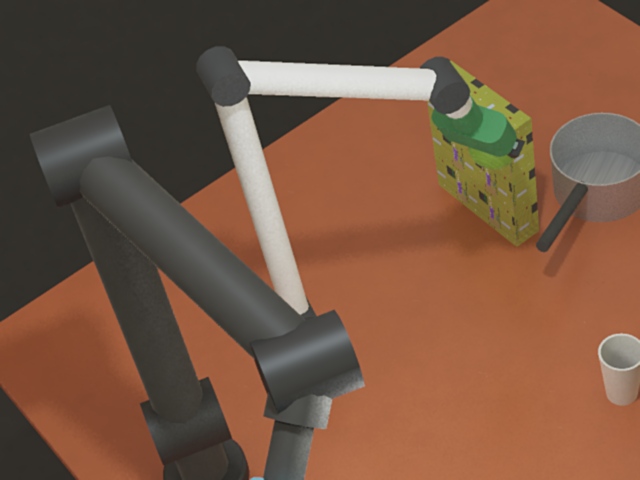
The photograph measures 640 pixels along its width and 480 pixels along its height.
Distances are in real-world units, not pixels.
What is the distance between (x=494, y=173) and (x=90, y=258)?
5.323 ft

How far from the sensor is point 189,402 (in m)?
2.207

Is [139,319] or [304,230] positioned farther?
[304,230]

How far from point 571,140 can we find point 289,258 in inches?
25.67

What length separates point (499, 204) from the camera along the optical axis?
256.5cm

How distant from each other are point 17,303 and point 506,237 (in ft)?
5.301

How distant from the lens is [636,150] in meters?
2.661

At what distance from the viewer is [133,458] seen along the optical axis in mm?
2441

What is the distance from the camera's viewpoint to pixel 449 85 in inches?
81.54

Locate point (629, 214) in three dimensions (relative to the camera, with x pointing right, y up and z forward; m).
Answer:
(0.525, 0.043, 2.609)

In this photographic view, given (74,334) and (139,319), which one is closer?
(139,319)

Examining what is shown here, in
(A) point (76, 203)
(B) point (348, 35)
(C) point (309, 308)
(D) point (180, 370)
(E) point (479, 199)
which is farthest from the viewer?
(B) point (348, 35)

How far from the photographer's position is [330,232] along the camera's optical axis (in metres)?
2.690

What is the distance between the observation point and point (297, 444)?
1801 millimetres

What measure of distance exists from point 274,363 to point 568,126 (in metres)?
1.047

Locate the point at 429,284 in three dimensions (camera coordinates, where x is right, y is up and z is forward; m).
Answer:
(0.184, -0.075, 2.580)

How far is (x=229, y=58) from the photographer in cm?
200.5
